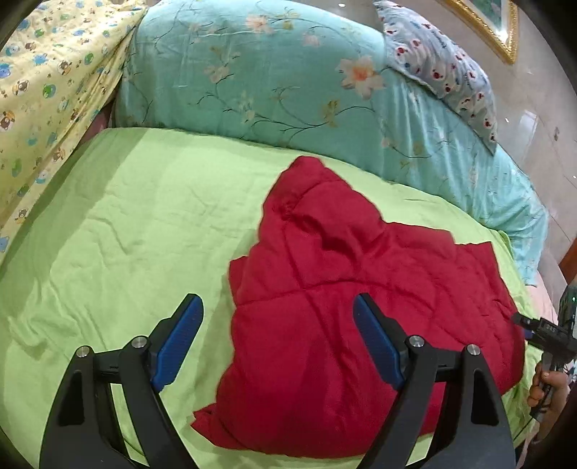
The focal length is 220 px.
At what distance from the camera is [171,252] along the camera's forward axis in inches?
10.41

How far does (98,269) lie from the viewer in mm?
212

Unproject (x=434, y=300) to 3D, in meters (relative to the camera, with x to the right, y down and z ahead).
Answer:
(0.176, 0.072, 0.197)

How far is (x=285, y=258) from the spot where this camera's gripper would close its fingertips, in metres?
0.057

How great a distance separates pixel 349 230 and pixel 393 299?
0.081 m

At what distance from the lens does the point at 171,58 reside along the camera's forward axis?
1.070 ft

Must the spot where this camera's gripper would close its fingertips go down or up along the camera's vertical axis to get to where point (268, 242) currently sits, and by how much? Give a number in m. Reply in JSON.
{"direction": "up", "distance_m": 0.029}

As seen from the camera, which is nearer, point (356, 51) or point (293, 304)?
point (293, 304)

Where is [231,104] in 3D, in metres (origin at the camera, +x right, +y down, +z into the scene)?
(-0.102, -0.284, 0.416)

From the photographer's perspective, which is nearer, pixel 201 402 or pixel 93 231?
pixel 201 402

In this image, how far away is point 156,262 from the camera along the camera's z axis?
24.9 centimetres

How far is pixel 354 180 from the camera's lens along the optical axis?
0.480 metres

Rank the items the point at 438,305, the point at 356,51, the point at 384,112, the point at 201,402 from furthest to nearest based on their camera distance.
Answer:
the point at 384,112, the point at 356,51, the point at 438,305, the point at 201,402

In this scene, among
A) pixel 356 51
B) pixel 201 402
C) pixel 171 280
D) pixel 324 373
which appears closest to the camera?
pixel 324 373

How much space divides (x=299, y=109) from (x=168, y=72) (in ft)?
1.022

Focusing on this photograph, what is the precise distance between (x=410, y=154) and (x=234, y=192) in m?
0.456

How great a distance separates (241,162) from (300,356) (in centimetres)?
37.6

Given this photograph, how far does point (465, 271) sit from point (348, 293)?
0.231 metres

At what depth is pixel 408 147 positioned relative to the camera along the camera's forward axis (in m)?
0.466

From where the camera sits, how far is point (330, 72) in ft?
1.189

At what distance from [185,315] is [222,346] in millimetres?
138

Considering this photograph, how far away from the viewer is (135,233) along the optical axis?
0.868 feet

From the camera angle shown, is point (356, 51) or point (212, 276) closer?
point (212, 276)

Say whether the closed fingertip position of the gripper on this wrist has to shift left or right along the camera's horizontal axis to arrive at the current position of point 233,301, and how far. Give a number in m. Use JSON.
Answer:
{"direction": "left", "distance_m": 0.052}

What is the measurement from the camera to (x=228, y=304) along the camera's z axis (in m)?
0.242

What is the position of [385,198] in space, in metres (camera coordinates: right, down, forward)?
(0.256, -0.089, 0.482)

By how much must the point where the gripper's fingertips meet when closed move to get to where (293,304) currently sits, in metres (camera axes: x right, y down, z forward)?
(0.011, 0.017, 0.031)
